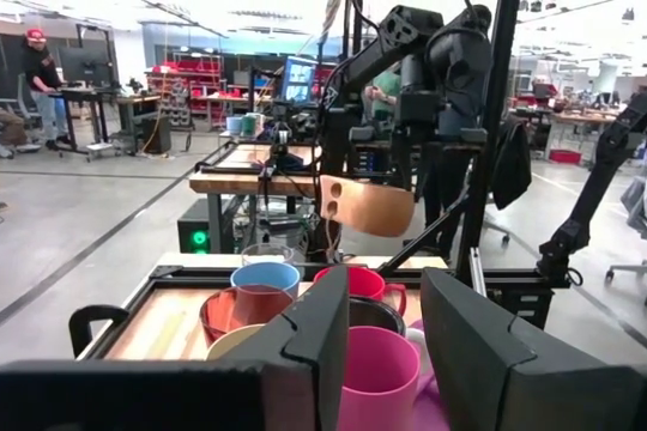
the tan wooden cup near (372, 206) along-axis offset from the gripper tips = 15.4 in
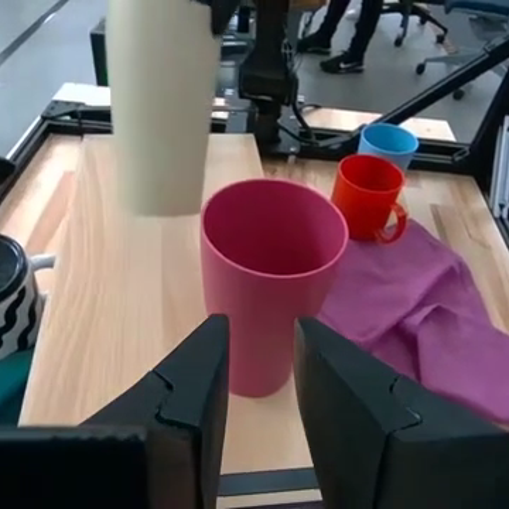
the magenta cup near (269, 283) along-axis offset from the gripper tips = 4.1 in
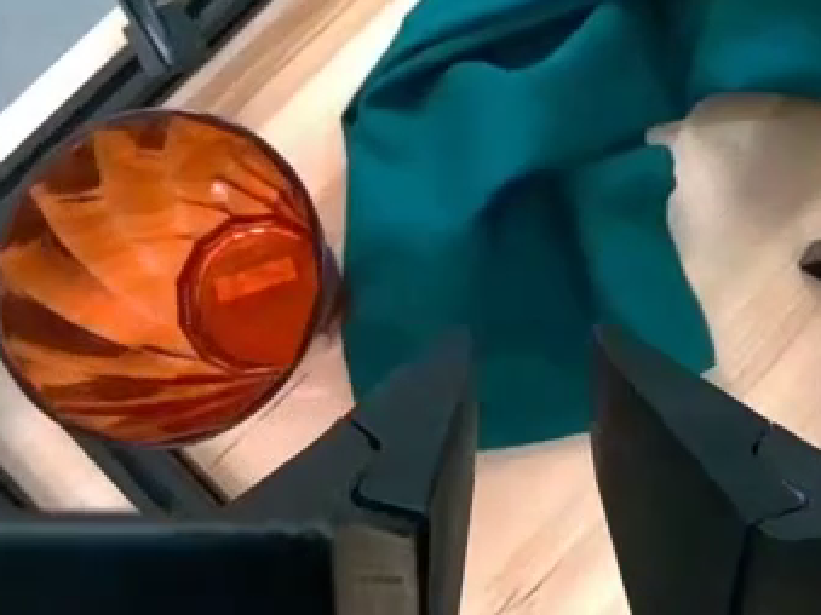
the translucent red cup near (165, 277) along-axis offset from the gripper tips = 6.6 in
